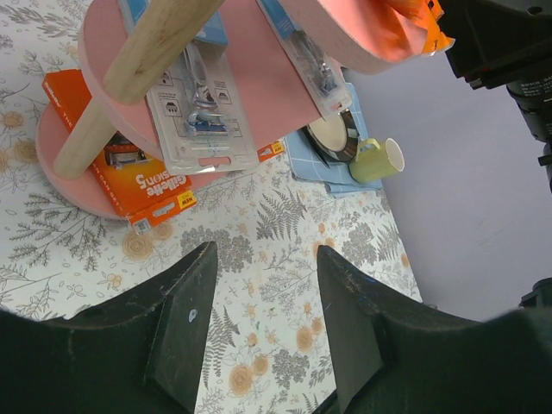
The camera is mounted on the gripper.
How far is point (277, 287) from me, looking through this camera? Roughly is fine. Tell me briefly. The z-distance from the camera to point (277, 287) is 57 cm.
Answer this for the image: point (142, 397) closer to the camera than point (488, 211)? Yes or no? yes
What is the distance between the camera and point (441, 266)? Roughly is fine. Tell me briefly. The camera depth at point (441, 266) is 93 cm.
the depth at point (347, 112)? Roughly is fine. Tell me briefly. The camera is separated from point (347, 112) by 87 cm.
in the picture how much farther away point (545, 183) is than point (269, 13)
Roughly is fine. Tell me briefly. Relative to point (269, 13), point (545, 183) is further back by 32 cm.
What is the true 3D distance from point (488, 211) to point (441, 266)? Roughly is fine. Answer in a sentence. The vector from point (488, 211) to point (441, 266) has a length of 19 cm.
